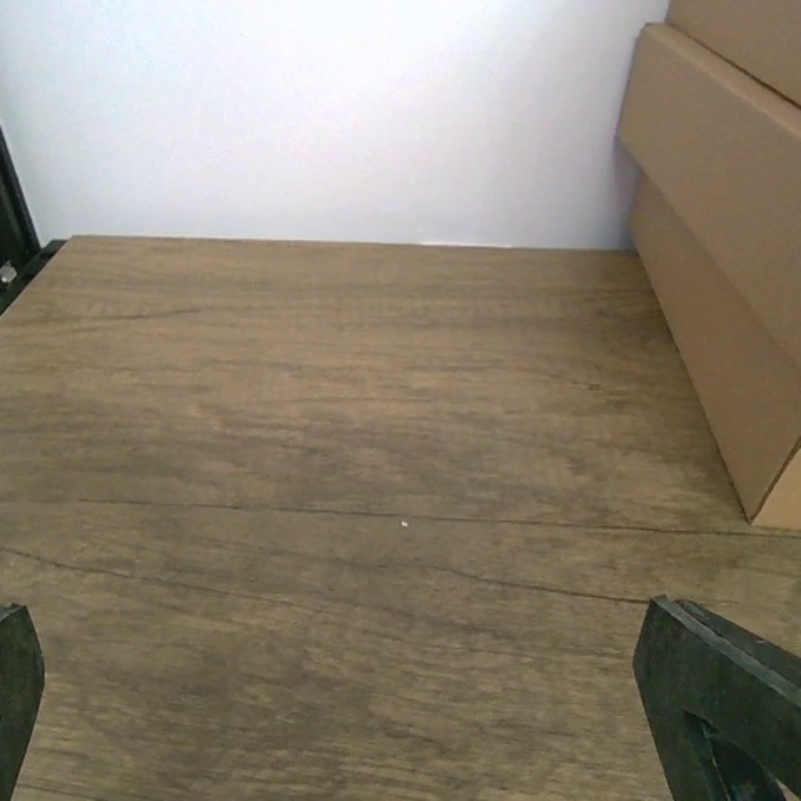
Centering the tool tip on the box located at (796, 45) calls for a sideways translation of 16.9 centimetres to the right.
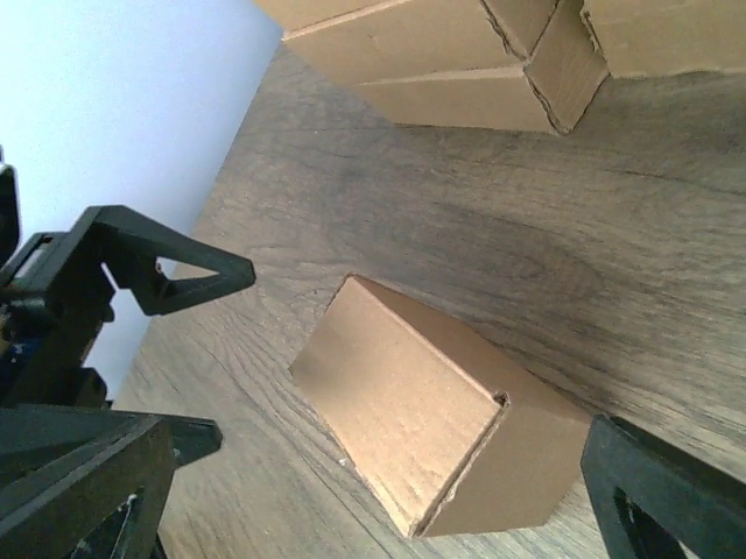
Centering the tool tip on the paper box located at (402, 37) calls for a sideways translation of 1.5 centimetres to the right.
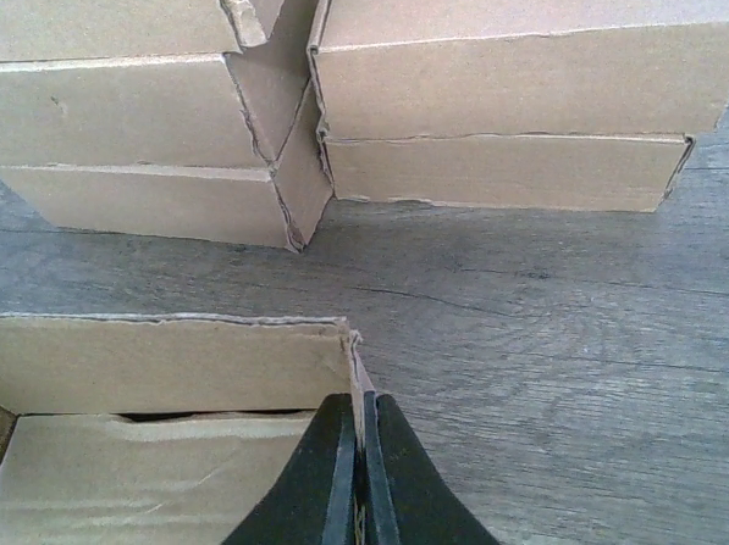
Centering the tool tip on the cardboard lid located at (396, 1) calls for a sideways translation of 1.8 centimetres to the right.
